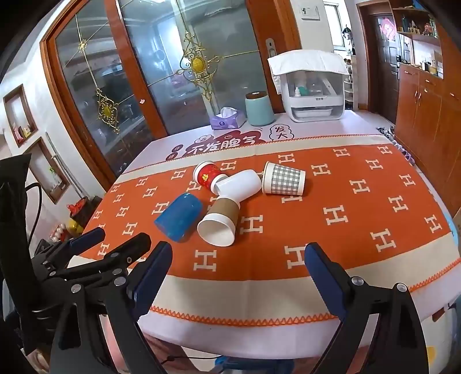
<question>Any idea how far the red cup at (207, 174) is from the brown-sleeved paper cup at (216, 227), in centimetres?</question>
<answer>14.9</answer>
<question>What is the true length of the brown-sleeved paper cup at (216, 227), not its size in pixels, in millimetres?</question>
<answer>101</answer>
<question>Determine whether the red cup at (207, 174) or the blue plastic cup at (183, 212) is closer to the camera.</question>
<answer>blue plastic cup</answer>
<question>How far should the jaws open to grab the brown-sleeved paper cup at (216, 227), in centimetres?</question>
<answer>6.0</answer>
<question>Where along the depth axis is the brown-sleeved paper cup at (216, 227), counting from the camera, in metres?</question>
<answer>0.339</answer>
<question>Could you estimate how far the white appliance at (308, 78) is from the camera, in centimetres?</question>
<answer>53.5</answer>
